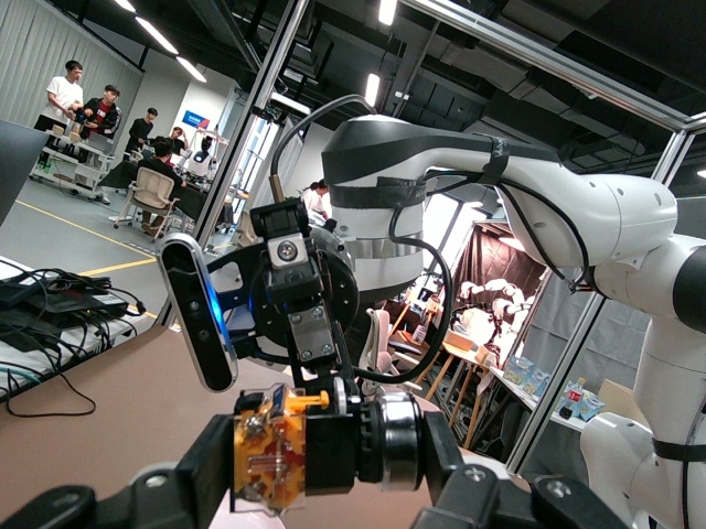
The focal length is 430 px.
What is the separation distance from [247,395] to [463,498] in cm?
8.1

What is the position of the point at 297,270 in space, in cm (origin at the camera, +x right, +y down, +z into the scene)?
(-3.5, 0.1, 25.1)

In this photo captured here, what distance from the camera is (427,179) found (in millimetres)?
431

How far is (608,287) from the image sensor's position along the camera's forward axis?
0.527m

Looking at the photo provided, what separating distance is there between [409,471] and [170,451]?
77.8cm

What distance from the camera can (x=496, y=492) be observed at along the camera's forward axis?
106 millimetres

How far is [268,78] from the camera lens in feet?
3.862

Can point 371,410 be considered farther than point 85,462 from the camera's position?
No

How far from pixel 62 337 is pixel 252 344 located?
887 mm

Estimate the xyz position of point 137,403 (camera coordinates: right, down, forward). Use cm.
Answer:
(-45.1, 27.8, 87.4)

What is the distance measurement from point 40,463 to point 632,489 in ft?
2.957

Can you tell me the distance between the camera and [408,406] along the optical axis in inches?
6.01

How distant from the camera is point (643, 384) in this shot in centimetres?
62.0

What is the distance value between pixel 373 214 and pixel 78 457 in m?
0.630

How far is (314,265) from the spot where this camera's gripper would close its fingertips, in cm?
11.2

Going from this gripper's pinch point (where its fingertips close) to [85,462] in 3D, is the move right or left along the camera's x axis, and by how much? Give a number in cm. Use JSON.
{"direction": "left", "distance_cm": 41.8}

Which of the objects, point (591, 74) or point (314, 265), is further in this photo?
point (591, 74)

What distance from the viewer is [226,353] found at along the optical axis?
0.844 ft

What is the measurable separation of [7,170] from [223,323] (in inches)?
37.72

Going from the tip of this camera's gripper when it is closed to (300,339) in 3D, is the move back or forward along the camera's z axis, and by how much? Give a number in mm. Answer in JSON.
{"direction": "forward", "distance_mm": 86}

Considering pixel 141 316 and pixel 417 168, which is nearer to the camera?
pixel 417 168

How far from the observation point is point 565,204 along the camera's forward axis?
44.1 cm

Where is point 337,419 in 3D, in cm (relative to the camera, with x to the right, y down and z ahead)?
(-0.7, 5.1, 14.5)

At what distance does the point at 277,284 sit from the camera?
24.7 cm

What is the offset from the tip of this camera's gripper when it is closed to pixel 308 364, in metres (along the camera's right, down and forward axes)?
(-0.018, -0.006, 0.088)

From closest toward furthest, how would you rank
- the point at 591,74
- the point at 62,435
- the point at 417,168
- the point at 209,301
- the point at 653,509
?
the point at 209,301, the point at 417,168, the point at 653,509, the point at 62,435, the point at 591,74

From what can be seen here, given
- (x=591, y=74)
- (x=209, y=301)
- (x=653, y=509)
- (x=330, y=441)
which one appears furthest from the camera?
(x=591, y=74)
